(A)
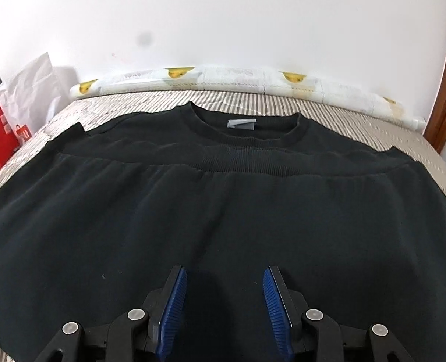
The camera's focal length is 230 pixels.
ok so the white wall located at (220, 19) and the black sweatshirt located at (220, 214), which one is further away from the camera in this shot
white wall

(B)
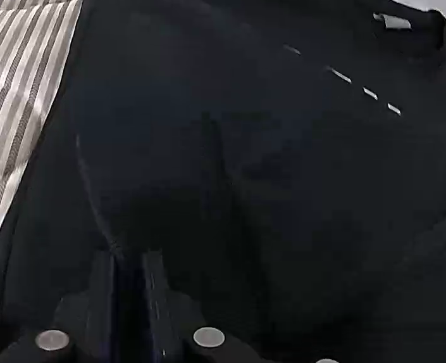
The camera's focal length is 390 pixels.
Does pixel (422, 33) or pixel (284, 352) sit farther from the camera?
pixel (422, 33)

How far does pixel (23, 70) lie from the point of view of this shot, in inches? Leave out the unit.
7.3

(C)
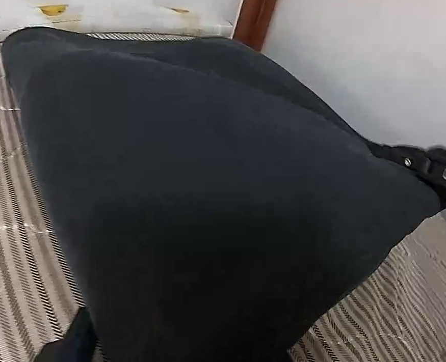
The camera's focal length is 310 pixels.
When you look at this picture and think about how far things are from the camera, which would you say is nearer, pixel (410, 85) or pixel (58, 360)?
pixel (58, 360)

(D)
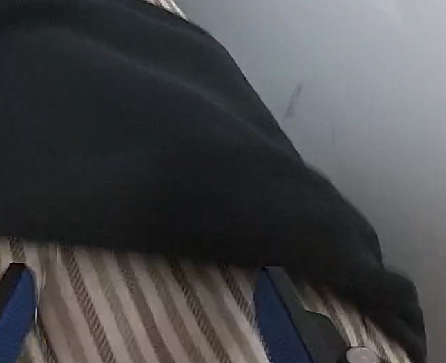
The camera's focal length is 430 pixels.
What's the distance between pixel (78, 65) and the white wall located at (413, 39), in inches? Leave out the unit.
8.3

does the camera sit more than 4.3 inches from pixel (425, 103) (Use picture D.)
yep

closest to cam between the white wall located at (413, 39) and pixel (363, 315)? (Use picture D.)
pixel (363, 315)

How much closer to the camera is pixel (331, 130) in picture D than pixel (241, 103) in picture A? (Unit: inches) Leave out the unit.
2.9

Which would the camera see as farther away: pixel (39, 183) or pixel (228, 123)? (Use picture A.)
pixel (228, 123)

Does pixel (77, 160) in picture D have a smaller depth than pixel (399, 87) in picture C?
yep

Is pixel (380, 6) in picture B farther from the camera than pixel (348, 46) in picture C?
nope

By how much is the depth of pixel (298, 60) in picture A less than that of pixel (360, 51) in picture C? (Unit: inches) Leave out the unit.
4.3

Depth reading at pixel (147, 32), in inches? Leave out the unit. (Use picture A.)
16.6

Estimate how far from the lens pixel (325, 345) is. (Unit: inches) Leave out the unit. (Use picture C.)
6.0

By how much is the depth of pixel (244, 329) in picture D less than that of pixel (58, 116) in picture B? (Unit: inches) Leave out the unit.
0.9

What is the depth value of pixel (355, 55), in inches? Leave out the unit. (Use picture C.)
21.8

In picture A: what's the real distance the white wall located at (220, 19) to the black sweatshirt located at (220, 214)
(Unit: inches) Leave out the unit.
17.3

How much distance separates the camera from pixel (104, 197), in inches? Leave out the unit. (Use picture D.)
5.1

